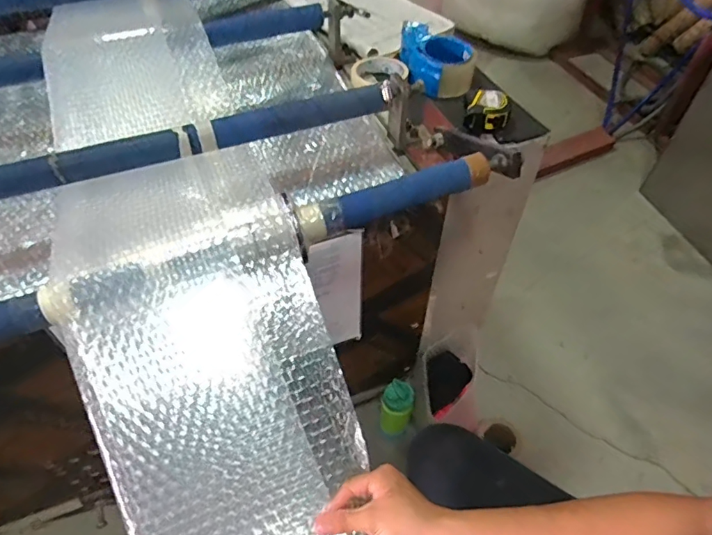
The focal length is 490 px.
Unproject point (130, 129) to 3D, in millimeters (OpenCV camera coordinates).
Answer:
(-292, -176, 644)

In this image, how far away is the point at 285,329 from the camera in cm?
46.7

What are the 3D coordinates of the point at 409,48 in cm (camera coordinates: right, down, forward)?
(8.8, -35.8, 82.9)

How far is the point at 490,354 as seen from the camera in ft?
4.414

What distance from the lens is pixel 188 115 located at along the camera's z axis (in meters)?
0.670

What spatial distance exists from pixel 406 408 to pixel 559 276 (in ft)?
2.580

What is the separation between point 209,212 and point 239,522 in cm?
37.6

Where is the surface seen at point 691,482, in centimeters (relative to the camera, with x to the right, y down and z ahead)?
(79.7, 51.1, 111.8)

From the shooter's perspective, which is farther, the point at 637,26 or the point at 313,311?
the point at 637,26

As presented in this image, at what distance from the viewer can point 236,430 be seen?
1.433 feet

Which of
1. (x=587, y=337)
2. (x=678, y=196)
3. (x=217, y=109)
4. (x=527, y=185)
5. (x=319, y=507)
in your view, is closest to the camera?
(x=319, y=507)

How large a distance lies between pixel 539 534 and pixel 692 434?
1104 mm

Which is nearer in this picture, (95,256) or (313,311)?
(313,311)

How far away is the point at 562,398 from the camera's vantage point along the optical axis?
1274 mm

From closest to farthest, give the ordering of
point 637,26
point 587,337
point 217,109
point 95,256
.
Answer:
point 95,256
point 217,109
point 587,337
point 637,26

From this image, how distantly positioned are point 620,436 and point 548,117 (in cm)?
170.6

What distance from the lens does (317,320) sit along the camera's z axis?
1.556 ft

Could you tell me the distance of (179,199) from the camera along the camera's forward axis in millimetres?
621

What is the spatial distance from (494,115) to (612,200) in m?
1.233

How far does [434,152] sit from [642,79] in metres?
2.102

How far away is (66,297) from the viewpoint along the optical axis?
446 millimetres

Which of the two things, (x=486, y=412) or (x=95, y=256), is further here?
(x=486, y=412)

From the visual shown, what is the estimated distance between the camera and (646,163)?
6.317ft
